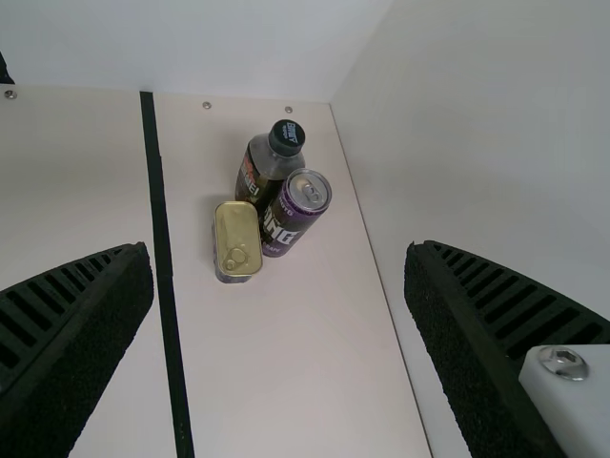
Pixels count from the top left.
[INFO] farther from viewpoint pixel 529,138 vs pixel 172,373: pixel 172,373
[INFO] depth at pixel 427,63 (millimetres): 464
[INFO] depth reading for pixel 245,25 (millimetres): 500
[INFO] viewer distance to pixel 506,189 (millimetres): 381
[INFO] pixel 106,199 distance from viewpoint (millimetres): 482
[INFO] pixel 350,49 camera depth (millimetres): 581
